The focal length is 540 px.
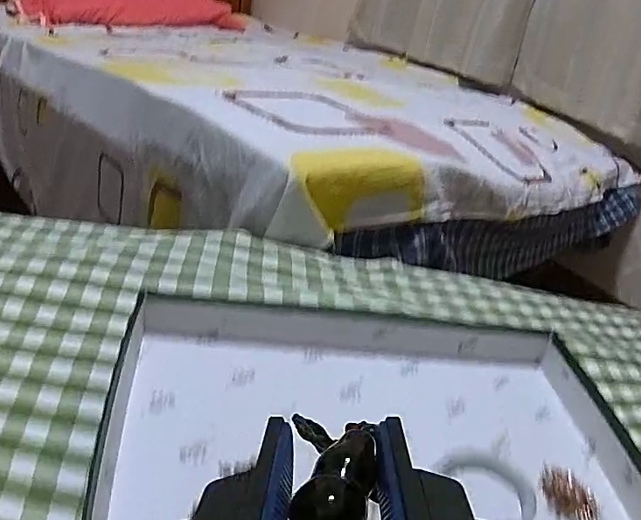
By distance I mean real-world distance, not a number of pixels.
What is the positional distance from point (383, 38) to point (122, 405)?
83.05 inches

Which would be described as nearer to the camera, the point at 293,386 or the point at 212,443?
the point at 212,443

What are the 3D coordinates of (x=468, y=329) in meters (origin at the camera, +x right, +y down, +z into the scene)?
(0.117, 0.054, 0.412)

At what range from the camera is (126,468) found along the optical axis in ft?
0.87

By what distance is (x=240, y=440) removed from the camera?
30.3 cm

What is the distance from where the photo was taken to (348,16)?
7.683 ft

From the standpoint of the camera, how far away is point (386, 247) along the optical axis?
28.02 inches

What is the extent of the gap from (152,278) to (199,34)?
5.256 ft

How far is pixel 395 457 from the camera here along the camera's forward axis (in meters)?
0.10

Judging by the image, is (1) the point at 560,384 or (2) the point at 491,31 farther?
(2) the point at 491,31

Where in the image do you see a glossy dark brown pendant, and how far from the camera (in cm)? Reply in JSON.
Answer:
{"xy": [336, 495], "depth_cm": 10.5}

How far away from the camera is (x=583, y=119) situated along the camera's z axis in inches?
62.59

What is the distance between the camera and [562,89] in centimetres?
163.6

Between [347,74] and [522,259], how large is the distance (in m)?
0.67

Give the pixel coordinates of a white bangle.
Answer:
(498,481)

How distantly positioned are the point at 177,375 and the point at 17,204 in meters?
1.57

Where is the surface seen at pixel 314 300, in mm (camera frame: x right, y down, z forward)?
(-5, 34, 452)

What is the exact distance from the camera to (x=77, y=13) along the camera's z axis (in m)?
1.70

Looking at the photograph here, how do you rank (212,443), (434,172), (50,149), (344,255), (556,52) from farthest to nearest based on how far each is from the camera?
(556,52)
(50,149)
(434,172)
(344,255)
(212,443)

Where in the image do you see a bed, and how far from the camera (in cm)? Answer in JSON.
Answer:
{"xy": [292, 123], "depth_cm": 72.5}

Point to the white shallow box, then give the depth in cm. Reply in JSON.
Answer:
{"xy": [336, 372], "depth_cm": 37.7}
